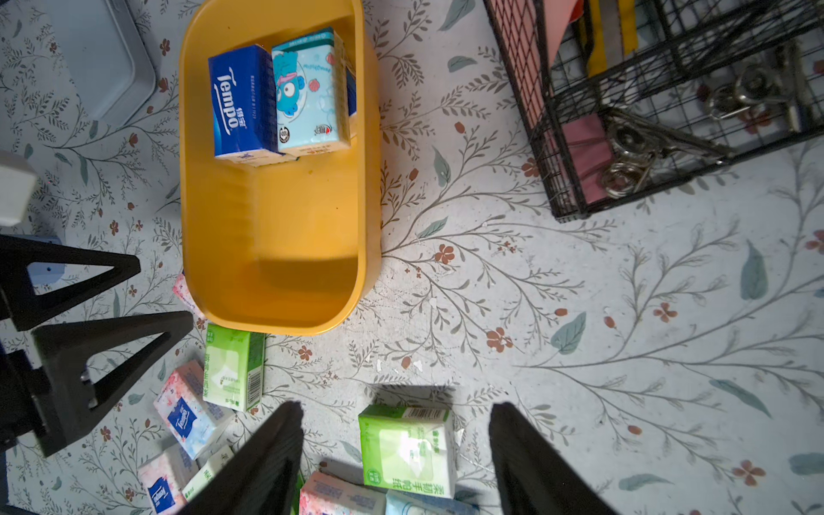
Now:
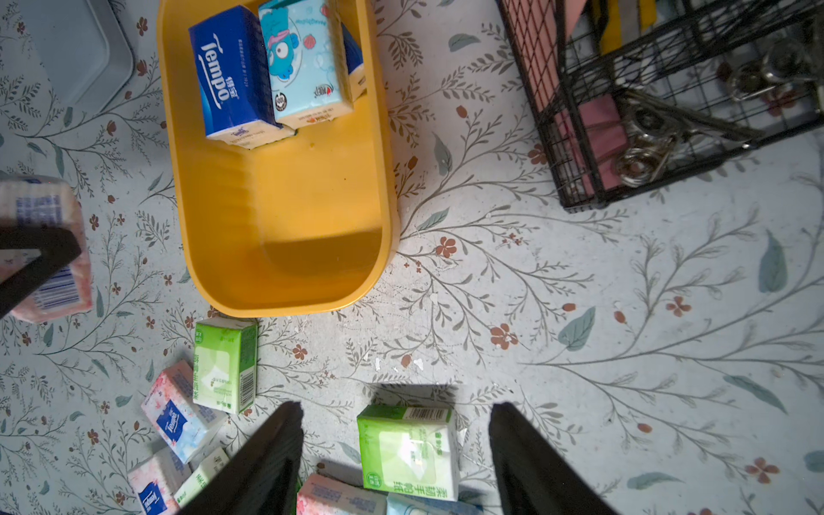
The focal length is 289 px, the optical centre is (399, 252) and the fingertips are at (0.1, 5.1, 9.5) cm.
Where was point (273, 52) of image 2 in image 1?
[281, 90]
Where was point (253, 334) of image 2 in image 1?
[261, 335]
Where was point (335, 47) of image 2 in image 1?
[337, 91]
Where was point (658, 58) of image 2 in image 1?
[640, 80]
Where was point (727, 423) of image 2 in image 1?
[713, 426]
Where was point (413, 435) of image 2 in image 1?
[412, 433]
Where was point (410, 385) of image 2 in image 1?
[410, 386]
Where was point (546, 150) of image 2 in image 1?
[538, 164]
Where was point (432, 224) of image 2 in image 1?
[432, 232]
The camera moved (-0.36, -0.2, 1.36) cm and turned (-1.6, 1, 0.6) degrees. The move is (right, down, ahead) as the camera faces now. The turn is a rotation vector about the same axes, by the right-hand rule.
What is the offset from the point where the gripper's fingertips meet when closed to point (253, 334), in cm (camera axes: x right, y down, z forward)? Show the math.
Match in image 1: (261, 335)
Lens distortion: small
Without the rotation = (261, 335) rotated by (1.6, -1, -0.6) degrees = (257, 328)
Disparity in y = 328 - 334 = -6 px, too small to triangulate
Estimated depth ≈ 27.6 cm
Right of the camera ≈ -13.9 cm
Down from the camera ≈ 7.3 cm
From the fingertips = (right, down, depth) - fingertips = (-13.9, 7.3, 27.6) - (0.1, 5.1, 9.5) = (-14.0, 2.2, 18.1) cm
Between the fingers? no
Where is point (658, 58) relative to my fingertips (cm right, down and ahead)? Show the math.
Match in image 1: (640, 80)
Lens distortion: small
Without the rotation = (640, 80) rotated by (1.6, -1, -0.6) degrees = (634, 69)
Disparity in x = 634 - 658 = -24 px
Pixels from centre = 634 - 399 = 235 px
Depth = (focal length * move right - pixels from centre * move ahead) / disparity = (289 * (-0.36) - 235 * 1.36) / (-24) = (-104.04 - 319.6) / (-24) = -423.64 / (-24) = 17.7 cm
Right of the camera ≈ 15.9 cm
Down from the camera ≈ -11.1 cm
From the fingertips = (right, down, depth) - fingertips = (15.9, -11.1, 17.7) - (0.1, 5.1, 9.5) = (15.8, -16.2, 8.2) cm
Between the fingers? no
